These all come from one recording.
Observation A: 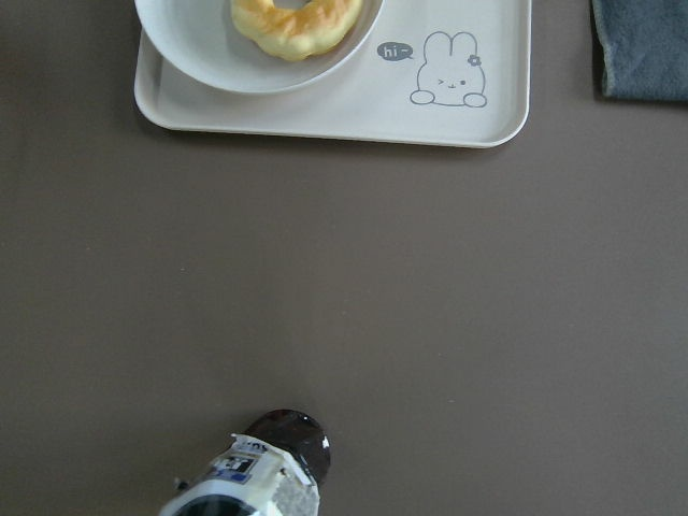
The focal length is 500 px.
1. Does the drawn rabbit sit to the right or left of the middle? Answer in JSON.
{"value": "right"}
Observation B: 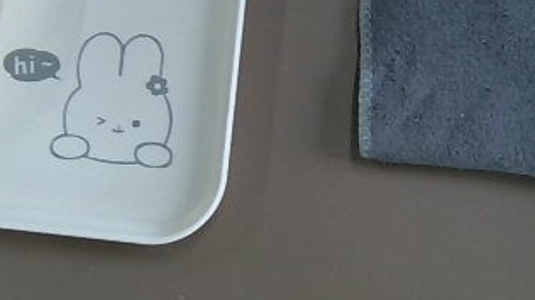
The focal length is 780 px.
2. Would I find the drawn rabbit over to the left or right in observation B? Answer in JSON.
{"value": "left"}
